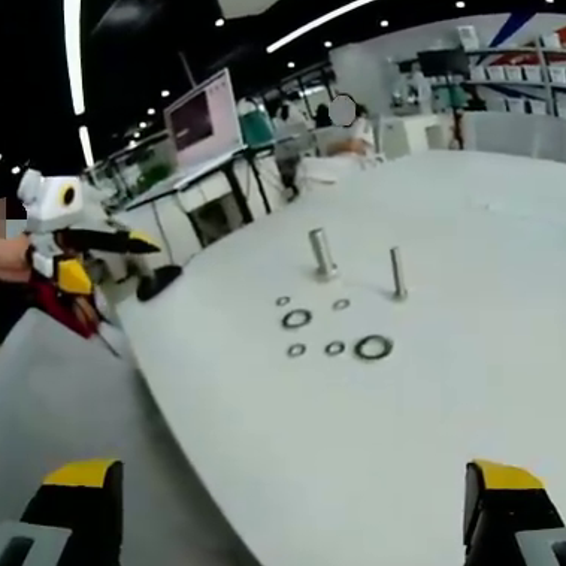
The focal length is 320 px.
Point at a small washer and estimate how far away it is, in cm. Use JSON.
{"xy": [375, 347], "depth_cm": 28.1}
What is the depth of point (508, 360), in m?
0.211
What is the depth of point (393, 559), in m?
0.136
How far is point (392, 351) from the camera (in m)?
0.270
